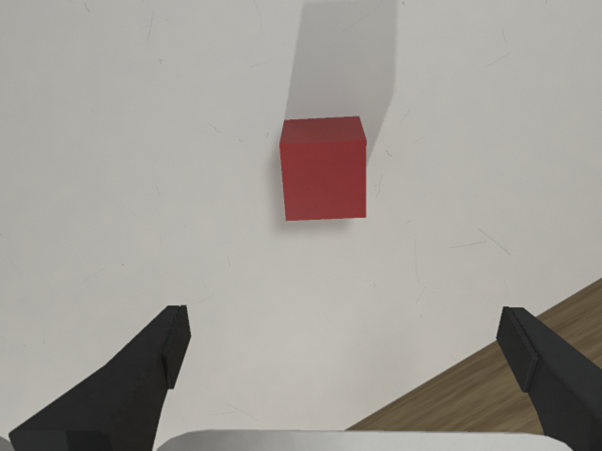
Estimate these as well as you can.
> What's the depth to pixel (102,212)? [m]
0.333 m
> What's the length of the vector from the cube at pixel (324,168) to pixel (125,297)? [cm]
19.7 cm
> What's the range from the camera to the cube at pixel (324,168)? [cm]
26.4 cm
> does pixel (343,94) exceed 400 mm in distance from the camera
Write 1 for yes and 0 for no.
0
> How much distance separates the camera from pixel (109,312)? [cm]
37.4 cm
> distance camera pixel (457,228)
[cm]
33.2 cm
